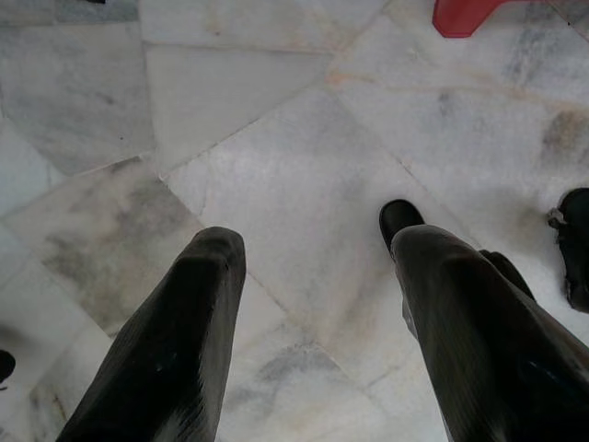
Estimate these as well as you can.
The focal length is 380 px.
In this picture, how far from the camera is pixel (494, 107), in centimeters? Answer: 61.4
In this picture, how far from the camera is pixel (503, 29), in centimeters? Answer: 60.1
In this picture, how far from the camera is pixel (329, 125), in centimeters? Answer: 64.5
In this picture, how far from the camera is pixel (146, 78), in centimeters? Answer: 67.7
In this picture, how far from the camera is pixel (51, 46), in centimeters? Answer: 70.1
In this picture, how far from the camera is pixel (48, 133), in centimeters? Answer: 72.0
